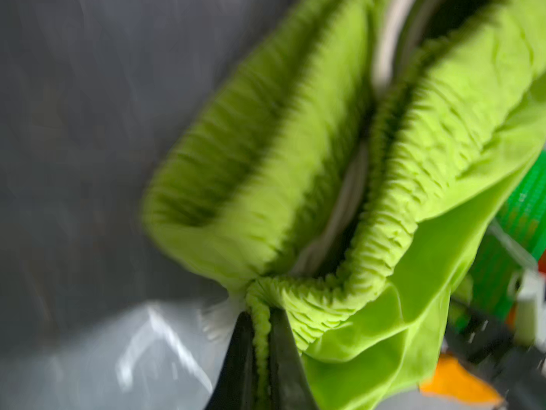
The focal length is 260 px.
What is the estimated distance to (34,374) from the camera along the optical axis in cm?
6.7

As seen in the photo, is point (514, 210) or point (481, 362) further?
point (514, 210)

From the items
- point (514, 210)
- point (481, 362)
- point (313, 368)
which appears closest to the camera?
point (313, 368)

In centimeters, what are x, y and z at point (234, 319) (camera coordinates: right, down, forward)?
(-1.7, 4.6, 11.5)

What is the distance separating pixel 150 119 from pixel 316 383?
138 mm

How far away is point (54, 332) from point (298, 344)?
0.251ft

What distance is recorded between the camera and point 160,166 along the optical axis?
0.219 ft

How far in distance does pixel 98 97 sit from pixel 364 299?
94mm

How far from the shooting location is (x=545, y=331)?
311 millimetres

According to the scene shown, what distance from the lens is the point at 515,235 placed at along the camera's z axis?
0.396 meters

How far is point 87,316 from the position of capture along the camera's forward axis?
7.0cm

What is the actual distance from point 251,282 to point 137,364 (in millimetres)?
47

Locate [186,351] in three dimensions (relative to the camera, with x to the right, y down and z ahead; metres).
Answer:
(-0.034, 0.054, 0.104)

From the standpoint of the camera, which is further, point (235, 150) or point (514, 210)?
point (514, 210)

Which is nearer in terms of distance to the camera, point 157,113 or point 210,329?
point 157,113

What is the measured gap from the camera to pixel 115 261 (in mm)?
69

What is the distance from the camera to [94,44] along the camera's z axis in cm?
4.8

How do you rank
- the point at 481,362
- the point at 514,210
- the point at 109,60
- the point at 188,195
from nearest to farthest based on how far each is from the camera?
the point at 109,60 < the point at 188,195 < the point at 481,362 < the point at 514,210

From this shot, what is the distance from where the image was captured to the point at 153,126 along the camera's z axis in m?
0.061

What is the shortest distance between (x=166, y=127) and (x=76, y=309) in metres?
0.051

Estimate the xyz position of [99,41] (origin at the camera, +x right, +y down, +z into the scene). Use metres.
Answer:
(-0.035, -0.031, 0.048)

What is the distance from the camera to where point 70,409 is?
0.257 ft

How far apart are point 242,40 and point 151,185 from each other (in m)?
0.044
